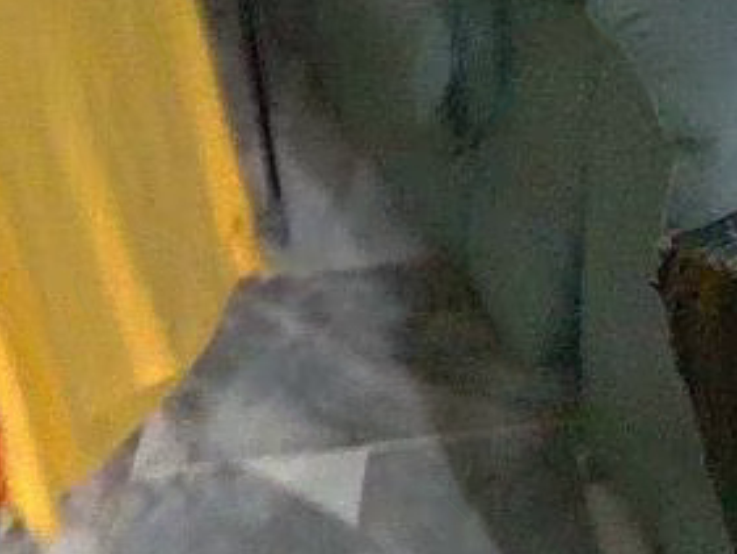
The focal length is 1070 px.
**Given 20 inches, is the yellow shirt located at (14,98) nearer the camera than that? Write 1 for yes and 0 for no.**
0

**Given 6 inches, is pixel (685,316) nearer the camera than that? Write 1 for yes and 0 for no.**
1

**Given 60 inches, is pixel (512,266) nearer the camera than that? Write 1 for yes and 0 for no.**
1

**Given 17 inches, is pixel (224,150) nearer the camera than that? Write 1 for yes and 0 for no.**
0

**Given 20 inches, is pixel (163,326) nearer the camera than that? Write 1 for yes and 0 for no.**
0

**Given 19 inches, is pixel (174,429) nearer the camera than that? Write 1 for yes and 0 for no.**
0

